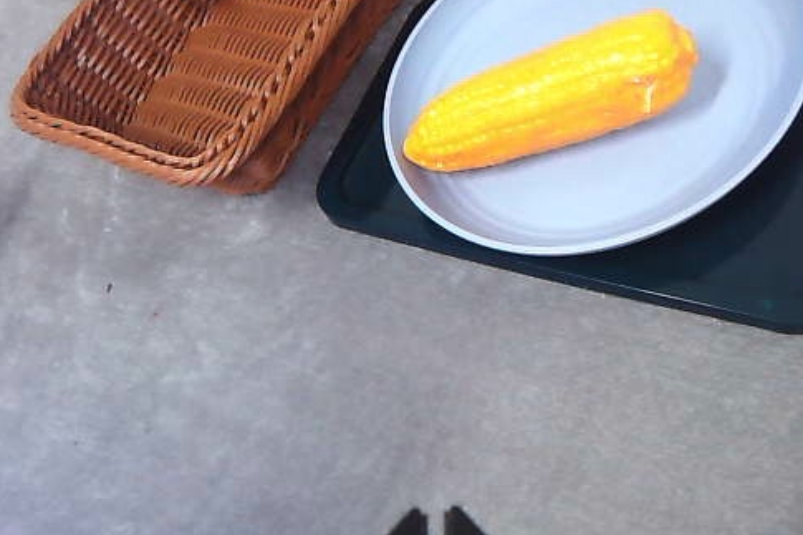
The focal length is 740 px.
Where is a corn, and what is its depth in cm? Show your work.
Position in the image: (608, 78)
Edge pixels: (405, 156), (694, 44)
Span in pixels = sqrt((694 - 405)^2 + (156 - 44)^2) = 310 px
Actual span: about 13.7 cm
Depth = focal length * actual span / span in pixels = 740 * 13.7 / 310 = 32.7 cm
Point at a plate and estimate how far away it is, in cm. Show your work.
Position in the image: (611, 191)
Edge pixels: (384, 105), (800, 105)
Span in pixels = 800 - 384 = 416 px
Actual span: about 19.2 cm
Depth = focal length * actual span / span in pixels = 740 * 19.2 / 416 = 34.2 cm
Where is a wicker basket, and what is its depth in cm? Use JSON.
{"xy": [199, 88], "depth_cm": 49.6}
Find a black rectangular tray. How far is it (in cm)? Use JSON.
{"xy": [780, 254], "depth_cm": 30.6}
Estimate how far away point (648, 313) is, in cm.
32.0
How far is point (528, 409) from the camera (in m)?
0.32
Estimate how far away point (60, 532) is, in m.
0.39
